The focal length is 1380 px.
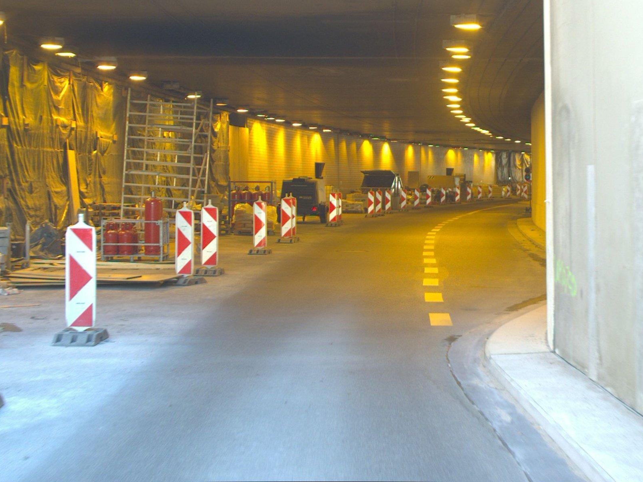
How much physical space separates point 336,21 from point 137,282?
20.6ft

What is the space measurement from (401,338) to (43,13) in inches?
463

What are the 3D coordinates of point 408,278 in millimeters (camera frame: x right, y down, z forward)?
(1485, 631, 23612)

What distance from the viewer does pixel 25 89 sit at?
27669mm

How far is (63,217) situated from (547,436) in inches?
879

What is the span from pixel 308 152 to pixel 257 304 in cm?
5046

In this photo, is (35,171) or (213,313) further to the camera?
(35,171)

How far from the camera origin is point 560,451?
8.51 meters

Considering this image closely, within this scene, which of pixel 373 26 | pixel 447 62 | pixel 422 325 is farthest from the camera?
pixel 447 62

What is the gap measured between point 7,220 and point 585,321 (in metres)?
16.6

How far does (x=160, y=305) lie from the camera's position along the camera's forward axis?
18329mm

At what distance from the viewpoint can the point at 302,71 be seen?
35724mm

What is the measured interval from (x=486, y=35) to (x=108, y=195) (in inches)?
469

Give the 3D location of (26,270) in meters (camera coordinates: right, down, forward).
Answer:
(-5.13, 0.52, 23.90)

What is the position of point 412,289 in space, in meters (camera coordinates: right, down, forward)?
(1.41, 0.75, 21.31)

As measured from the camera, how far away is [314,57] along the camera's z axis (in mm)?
31638

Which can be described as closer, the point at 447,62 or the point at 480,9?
the point at 480,9

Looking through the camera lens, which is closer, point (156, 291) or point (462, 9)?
point (156, 291)

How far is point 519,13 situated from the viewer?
21392 millimetres

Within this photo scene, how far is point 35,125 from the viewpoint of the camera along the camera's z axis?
92.7 ft

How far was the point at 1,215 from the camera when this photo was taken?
82.7 ft

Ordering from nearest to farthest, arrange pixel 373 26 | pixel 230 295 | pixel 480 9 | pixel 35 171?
pixel 230 295, pixel 480 9, pixel 373 26, pixel 35 171

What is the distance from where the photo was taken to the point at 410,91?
142 feet
